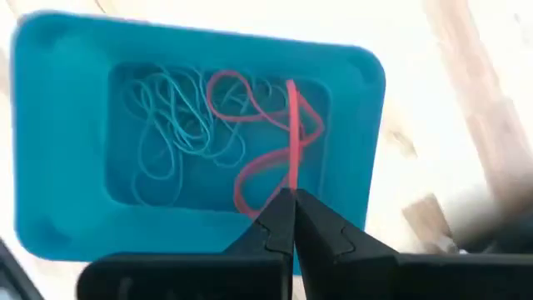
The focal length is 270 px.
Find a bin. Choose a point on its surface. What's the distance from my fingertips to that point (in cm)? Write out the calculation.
Where the fingertips would meet: at (294, 198), depth: about 10.9 cm
Bin: at (50, 100), depth: about 14.9 cm
Forward = object depth - fingertip depth = 14.9 - 10.9 = 4.0 cm
Right of the fingertips: about -13.1 cm
Down from the fingertips: about -4.7 cm
Straight-line distance = sqrt(forward^2 + right^2 + down^2) = sqrt(4.0^2 + (-13.1)^2 + (-4.7)^2) = 14.5 cm
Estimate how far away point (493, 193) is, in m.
0.221
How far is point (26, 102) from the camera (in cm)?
13.5
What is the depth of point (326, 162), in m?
0.208
